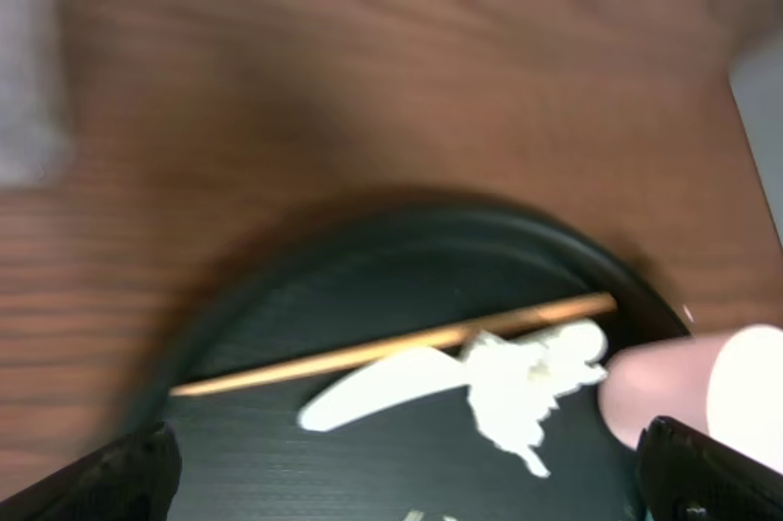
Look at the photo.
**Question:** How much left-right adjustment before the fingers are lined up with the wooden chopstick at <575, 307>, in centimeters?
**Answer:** right: 9.6 cm

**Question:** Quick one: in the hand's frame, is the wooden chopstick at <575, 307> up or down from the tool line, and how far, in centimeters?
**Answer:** down: 7.1 cm

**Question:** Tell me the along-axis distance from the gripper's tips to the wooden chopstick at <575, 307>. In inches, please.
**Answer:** 6.9 in

